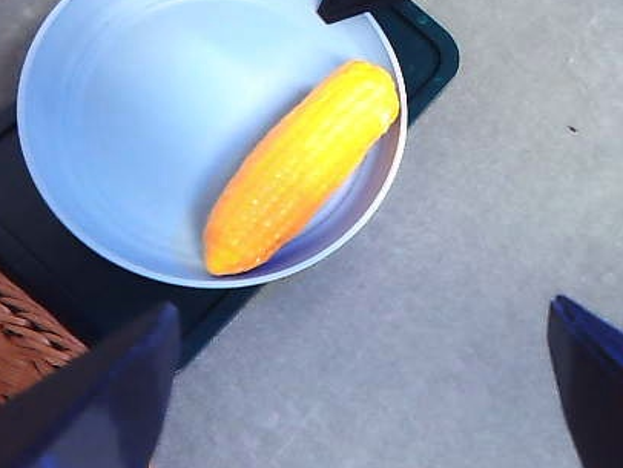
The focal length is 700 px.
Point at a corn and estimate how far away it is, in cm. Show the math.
Location: (318, 143)
Opposite edges: (207, 267), (384, 69)
Size in the image = √((384 − 207)² + (267 − 69)²) = 266 px
Real size ≈ 13.9 cm
Distance = focal length × real size ÷ size in the image = 700 × 13.9 ÷ 266 = 36.6 cm
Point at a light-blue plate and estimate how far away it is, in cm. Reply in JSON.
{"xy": [168, 62], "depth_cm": 39.7}
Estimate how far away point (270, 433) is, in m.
0.349
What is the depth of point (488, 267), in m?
0.401
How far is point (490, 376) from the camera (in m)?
0.379
